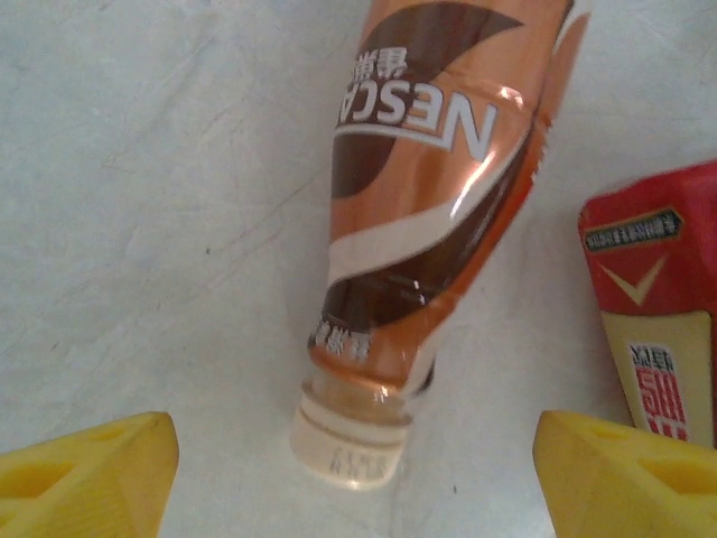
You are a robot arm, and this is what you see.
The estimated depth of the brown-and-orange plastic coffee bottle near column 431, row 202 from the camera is four inches.
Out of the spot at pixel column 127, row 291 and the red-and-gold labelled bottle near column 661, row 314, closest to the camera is the red-and-gold labelled bottle near column 661, row 314.
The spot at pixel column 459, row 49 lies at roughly four inches from the camera.
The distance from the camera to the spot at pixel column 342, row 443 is four inches.
